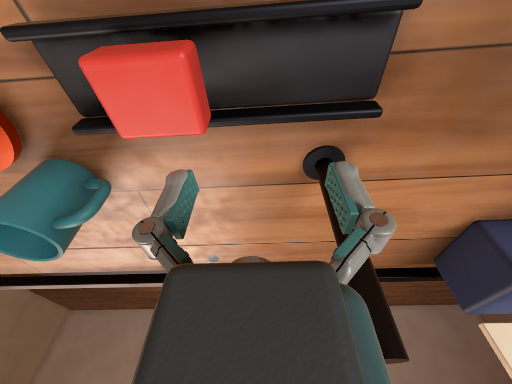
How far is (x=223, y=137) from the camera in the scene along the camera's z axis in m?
0.216

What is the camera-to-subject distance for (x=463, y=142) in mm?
218

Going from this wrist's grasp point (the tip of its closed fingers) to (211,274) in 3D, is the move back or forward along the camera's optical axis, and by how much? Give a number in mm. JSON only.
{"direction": "back", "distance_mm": 81}

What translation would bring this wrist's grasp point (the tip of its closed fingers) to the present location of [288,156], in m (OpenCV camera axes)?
(0.032, -0.028, 0.112)

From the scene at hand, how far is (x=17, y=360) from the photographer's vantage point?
113.70 inches

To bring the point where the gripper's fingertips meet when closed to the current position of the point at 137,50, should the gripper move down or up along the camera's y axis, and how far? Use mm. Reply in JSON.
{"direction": "up", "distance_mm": 67}

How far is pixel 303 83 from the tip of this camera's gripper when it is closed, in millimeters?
95

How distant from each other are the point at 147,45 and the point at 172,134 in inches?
1.97

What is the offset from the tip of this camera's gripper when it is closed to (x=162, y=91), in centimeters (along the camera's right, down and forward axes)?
(-5.6, -4.9, 0.6)

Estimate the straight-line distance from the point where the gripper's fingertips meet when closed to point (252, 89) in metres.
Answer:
0.088

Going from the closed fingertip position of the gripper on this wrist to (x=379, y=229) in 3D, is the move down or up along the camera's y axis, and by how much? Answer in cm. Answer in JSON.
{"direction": "down", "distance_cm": 2.3}

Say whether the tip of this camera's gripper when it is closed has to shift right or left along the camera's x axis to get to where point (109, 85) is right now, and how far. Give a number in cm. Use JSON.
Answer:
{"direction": "left", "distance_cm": 8.5}

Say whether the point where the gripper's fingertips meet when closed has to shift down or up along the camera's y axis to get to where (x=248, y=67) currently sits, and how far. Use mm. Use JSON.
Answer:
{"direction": "up", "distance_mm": 82}

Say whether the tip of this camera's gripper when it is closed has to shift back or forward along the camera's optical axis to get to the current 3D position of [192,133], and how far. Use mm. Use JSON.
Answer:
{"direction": "forward", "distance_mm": 26}

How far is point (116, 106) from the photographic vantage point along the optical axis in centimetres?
13.3

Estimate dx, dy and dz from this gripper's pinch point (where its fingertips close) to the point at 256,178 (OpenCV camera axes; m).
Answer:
(-0.002, -0.007, 0.135)

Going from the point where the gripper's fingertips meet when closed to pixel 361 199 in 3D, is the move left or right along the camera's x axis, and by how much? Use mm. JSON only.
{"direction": "right", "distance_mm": 42}

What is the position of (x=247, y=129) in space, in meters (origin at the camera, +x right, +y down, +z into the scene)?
(-0.008, -0.059, 0.210)

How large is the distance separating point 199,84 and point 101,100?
0.191ft

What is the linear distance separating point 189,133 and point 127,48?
5.5cm
